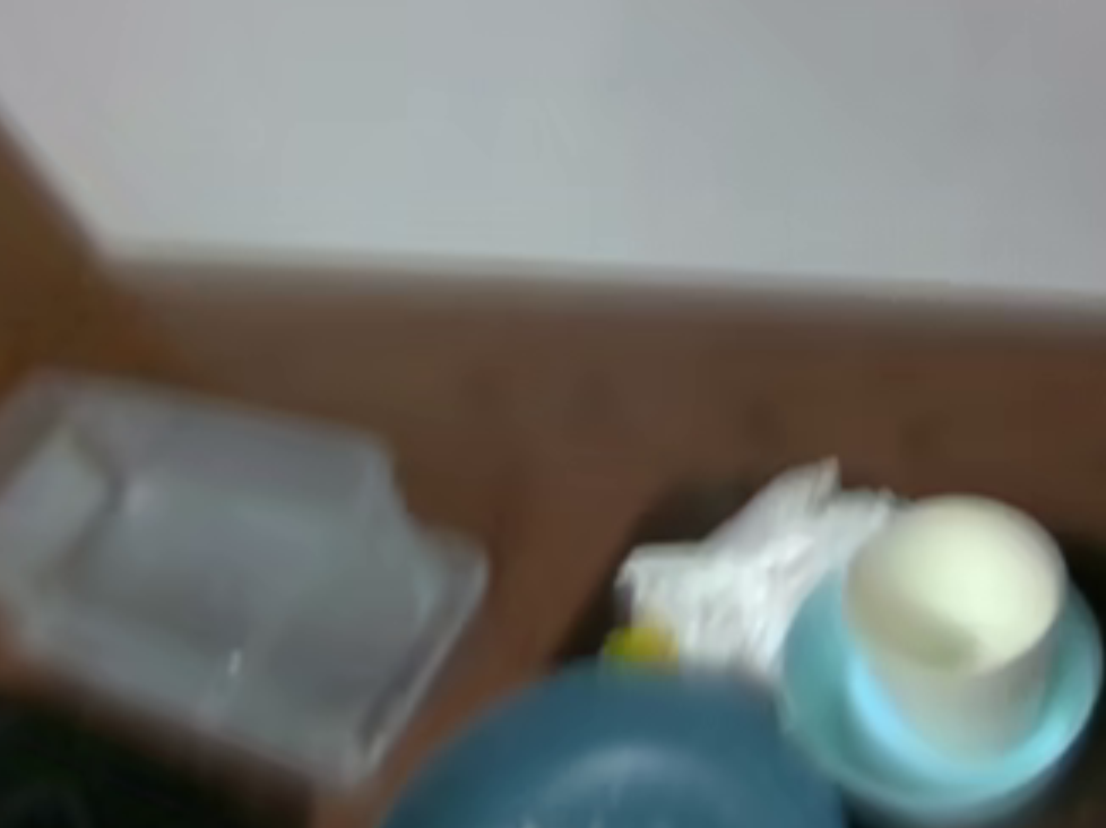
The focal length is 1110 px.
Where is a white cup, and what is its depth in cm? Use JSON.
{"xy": [958, 575], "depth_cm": 39.9}
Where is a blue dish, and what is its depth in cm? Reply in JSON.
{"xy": [636, 765], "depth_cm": 47.2}
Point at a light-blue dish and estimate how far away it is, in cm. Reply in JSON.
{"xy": [938, 799], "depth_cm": 39.3}
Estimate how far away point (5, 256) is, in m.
0.97
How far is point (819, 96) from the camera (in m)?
0.56
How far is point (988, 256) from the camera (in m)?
0.59
